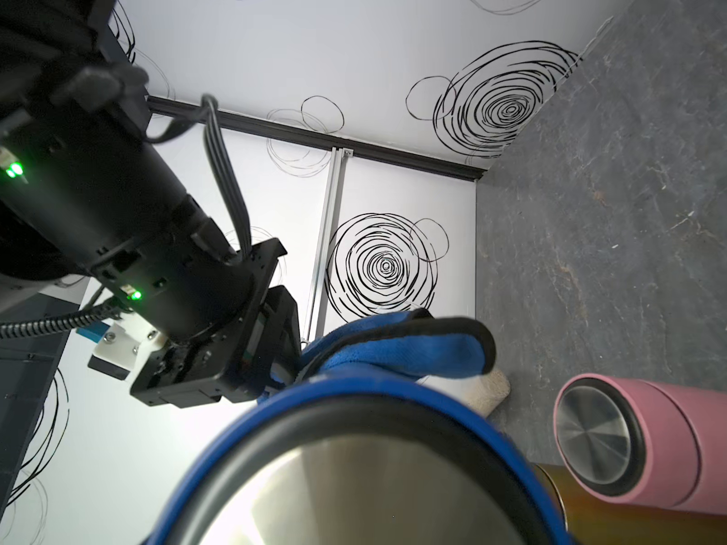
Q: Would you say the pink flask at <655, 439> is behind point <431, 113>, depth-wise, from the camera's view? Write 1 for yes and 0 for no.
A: 0
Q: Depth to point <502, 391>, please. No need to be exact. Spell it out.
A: five hundred ninety-three millimetres
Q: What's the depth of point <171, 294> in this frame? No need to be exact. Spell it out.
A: one hundred forty-four millimetres
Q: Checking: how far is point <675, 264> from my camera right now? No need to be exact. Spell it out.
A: three hundred fifty-three millimetres
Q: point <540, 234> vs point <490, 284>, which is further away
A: point <490, 284>
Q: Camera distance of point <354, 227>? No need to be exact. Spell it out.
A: eight hundred forty-nine millimetres
